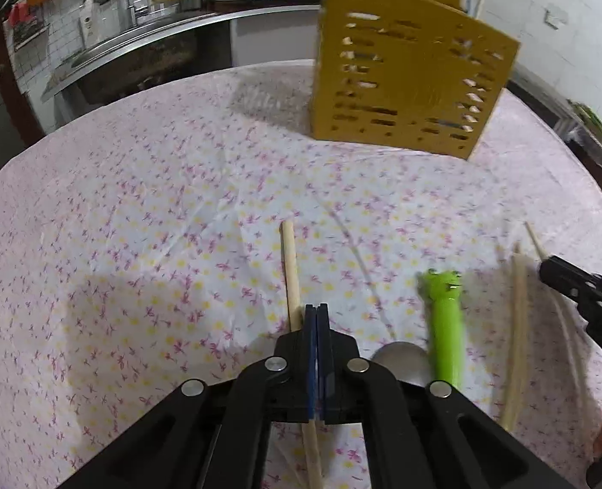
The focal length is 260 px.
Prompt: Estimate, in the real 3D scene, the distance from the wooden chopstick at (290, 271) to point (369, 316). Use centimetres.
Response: The actual distance between the wooden chopstick at (290, 271) and point (369, 316) is close to 4.7 cm.

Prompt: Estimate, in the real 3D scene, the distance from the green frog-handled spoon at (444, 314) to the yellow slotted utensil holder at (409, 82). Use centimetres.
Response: The actual distance between the green frog-handled spoon at (444, 314) and the yellow slotted utensil holder at (409, 82) is close to 15.8 cm.

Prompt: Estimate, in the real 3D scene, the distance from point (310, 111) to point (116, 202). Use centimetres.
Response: The actual distance between point (310, 111) and point (116, 202) is close to 18.3 cm.

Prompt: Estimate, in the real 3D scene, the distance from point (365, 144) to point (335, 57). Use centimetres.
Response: The actual distance between point (365, 144) and point (335, 57) is close to 7.9 cm.

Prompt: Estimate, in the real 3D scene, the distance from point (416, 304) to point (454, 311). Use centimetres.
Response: The actual distance between point (416, 304) and point (454, 311) is close to 2.2 cm.

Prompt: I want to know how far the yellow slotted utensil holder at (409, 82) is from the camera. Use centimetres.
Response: The yellow slotted utensil holder at (409, 82) has a depth from the camera of 15.4 cm.

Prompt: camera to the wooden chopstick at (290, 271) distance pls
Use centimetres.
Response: The wooden chopstick at (290, 271) lies at roughly 13.9 cm from the camera.

